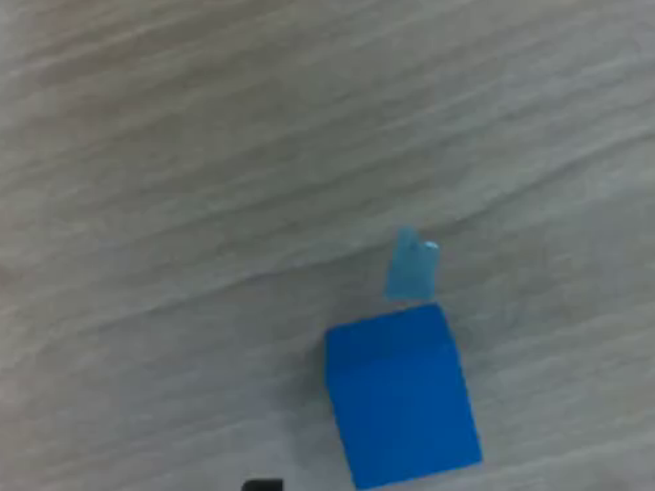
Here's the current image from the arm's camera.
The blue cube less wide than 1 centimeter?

No.

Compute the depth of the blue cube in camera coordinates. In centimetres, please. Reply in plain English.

The camera is separated from the blue cube by 15.0 centimeters.

